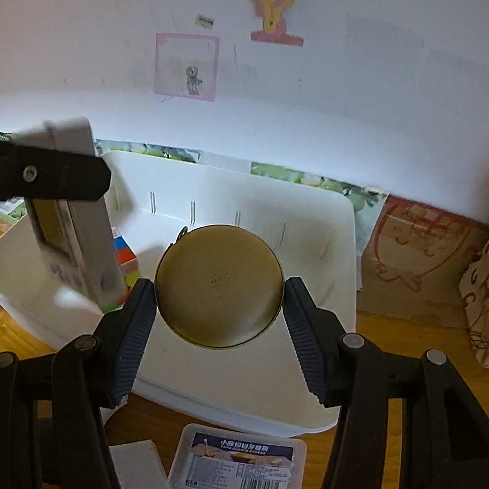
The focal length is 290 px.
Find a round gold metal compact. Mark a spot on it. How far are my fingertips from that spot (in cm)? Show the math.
Where the fingertips would meet: at (222, 289), depth ~ 12.9 cm
Round gold metal compact: at (220, 287), depth ~ 11.1 cm
Ahead = object depth - fingertip depth = 11.1 - 12.9 = -1.8 cm
Right of the fingertips ~ -0.1 cm
Down from the fingertips ~ -0.6 cm
Total distance = sqrt(ahead**2 + right**2 + down**2) = sqrt((-1.8)**2 + (-0.1)**2 + (-0.6)**2) = 1.9 cm
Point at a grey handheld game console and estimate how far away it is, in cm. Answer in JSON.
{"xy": [73, 225], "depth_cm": 11.0}
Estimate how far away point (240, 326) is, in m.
0.104
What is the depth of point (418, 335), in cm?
24.5
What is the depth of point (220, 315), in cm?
10.6
